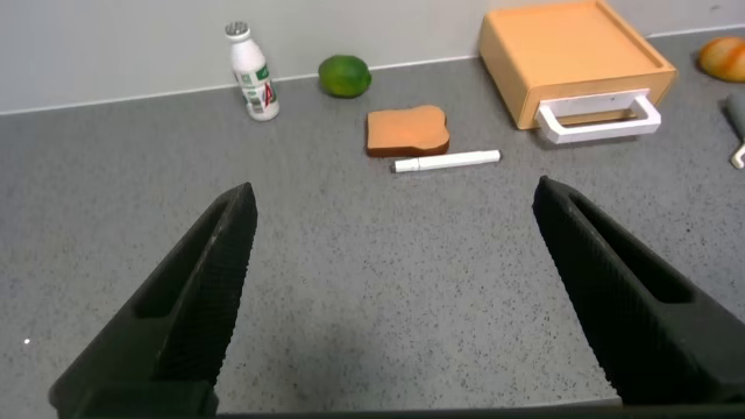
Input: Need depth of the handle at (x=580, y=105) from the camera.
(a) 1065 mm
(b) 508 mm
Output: (b) 508 mm
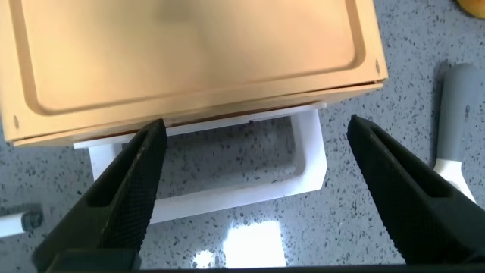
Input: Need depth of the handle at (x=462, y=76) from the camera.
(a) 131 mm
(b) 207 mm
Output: (b) 207 mm
